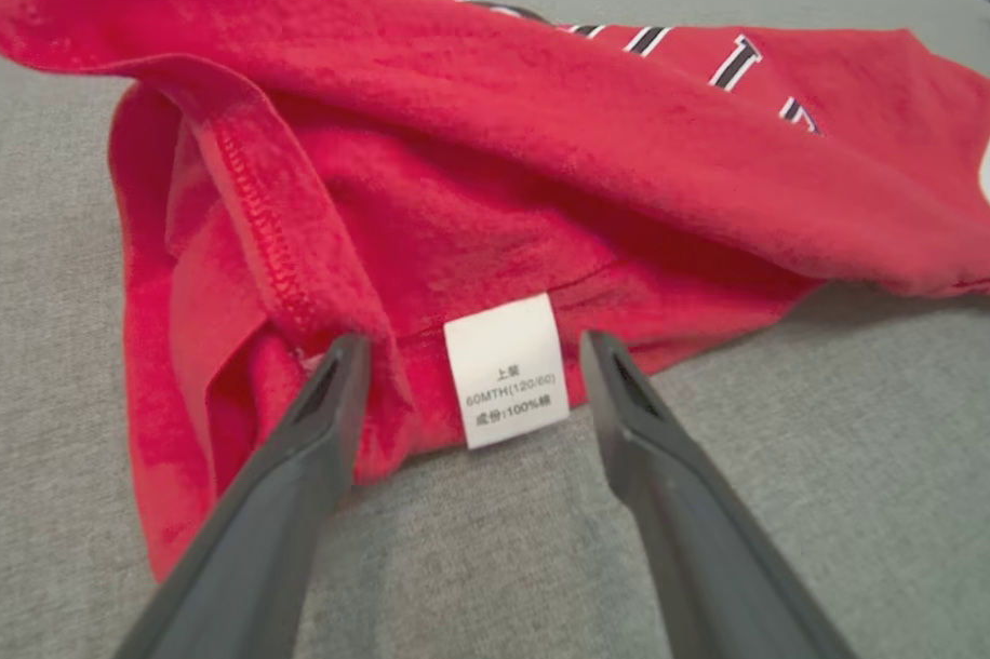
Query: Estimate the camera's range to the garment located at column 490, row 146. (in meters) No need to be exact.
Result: 0.11 m
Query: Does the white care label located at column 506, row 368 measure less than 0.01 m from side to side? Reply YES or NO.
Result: NO
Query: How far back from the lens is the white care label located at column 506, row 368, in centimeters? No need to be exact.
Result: 12 cm
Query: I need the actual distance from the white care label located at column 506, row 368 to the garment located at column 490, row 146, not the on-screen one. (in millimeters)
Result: 48 mm
